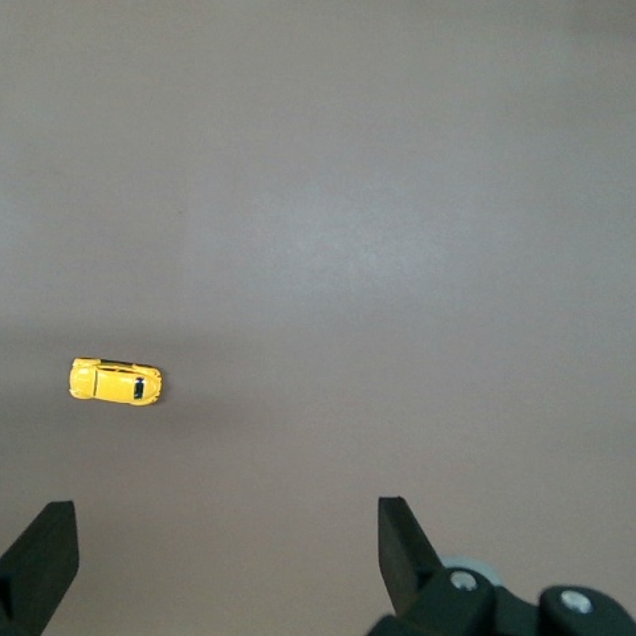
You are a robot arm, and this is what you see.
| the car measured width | 4.5 cm |
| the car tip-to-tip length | 10.5 cm |
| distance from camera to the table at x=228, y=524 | 62.7 cm |
